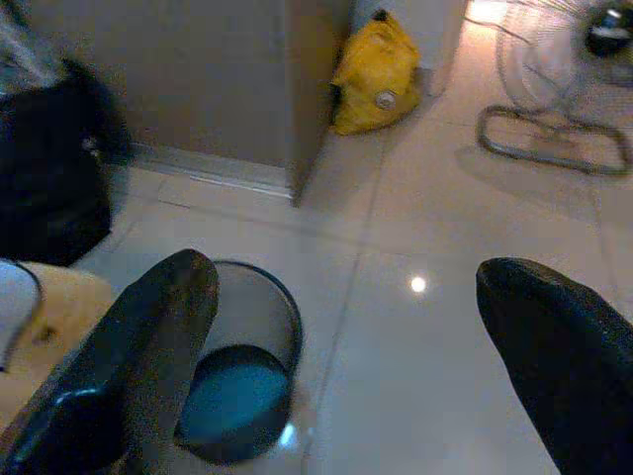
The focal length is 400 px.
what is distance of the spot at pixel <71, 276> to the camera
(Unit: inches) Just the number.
17
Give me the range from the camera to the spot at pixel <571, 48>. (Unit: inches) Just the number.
37
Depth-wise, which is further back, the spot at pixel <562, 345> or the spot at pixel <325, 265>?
spot at pixel <325, 265>
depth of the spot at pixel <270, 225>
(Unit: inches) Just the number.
37
